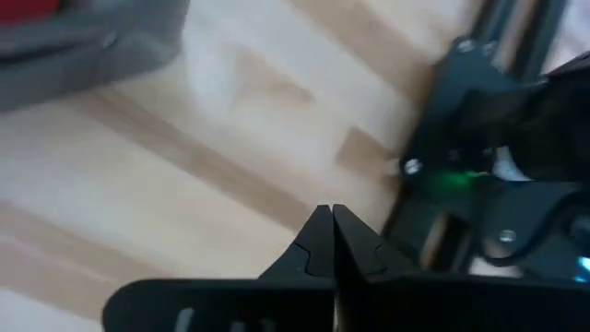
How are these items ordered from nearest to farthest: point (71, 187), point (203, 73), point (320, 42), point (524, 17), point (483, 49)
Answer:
point (71, 187)
point (203, 73)
point (320, 42)
point (483, 49)
point (524, 17)

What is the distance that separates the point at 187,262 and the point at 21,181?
0.091 meters

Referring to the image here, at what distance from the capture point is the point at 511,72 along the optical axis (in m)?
0.265

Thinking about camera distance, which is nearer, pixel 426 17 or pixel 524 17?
pixel 426 17

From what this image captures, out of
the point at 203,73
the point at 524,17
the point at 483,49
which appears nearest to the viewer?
the point at 203,73

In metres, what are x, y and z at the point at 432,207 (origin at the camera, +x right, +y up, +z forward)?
(0.098, -0.029, 0.216)

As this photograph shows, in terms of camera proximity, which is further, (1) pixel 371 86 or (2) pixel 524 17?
(2) pixel 524 17

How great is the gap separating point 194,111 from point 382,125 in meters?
0.133

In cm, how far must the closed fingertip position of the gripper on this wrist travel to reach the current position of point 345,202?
10.4

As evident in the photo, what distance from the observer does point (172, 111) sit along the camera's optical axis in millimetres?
173

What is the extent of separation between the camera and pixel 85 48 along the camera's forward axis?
0.159 metres

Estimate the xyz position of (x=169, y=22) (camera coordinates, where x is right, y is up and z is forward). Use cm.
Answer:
(-7.6, 8.5, 17.5)

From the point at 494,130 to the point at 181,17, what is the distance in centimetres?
20.2

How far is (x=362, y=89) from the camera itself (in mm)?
219

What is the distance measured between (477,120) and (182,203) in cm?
19.5

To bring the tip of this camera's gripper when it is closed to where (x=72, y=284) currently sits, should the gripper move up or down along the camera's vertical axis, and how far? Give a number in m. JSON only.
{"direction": "down", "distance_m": 0.042}

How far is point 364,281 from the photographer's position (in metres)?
0.062

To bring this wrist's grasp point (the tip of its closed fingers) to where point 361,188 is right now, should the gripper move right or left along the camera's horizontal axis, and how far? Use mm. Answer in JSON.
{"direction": "right", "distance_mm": 36}

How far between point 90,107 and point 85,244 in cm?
7.3

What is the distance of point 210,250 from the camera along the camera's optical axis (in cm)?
17.7

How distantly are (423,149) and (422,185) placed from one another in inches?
0.99

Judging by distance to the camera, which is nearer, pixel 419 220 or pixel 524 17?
pixel 419 220

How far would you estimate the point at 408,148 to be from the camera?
0.208 meters

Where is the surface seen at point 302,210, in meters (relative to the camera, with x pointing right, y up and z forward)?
(0.003, -0.029, 0.199)

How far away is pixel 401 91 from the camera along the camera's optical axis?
23.2 cm

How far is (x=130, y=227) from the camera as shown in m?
0.163

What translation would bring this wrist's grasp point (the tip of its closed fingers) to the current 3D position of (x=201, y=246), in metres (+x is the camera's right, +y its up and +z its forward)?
(-0.067, -0.028, 0.066)
